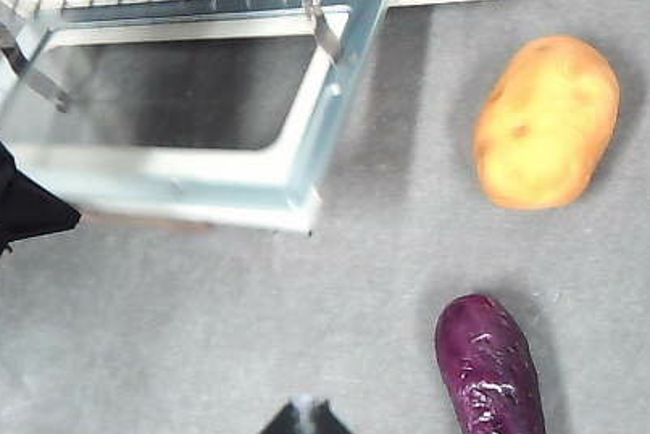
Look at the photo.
To line up with the gripper, the dark purple vegetable located at (483, 352) should be shifted sideways, as seen in the image, to the left.
To get to the spot where the dark purple vegetable located at (483, 352) is, the yellow-orange vegetable located at (544, 131) should go, by the camera's axes, 0.03 meters to the left, 0.11 meters down and 0.00 meters back.
